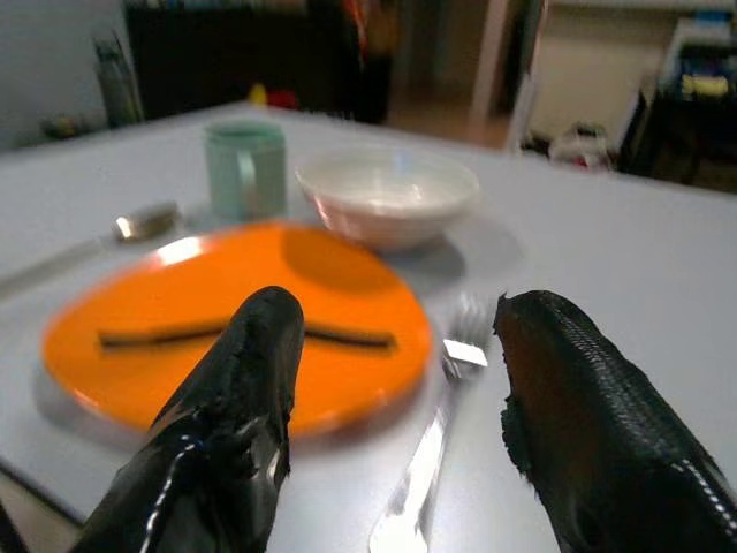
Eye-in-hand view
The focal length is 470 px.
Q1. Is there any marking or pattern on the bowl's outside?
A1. The white bowl's outer side has a pinkish tint, but no clear pattern can be made out in the blur.

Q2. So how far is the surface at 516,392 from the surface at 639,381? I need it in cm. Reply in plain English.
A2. From the surface at 516,392 to the surface at 639,381 it is 2.8 centimeters.

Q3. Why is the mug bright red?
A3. The mug isn't red; it is a muted green.

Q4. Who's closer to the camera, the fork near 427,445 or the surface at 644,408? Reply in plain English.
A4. Of the fork near 427,445 and the surface at 644,408, the lower depth value goes to the surface at 644,408.

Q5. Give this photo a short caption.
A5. Gripper reaching over a table set with dishes

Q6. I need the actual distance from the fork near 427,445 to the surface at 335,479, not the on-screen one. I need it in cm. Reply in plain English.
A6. In the real scene, the fork near 427,445 and the surface at 335,479 are separated by 5.3 centimeters, point to point.

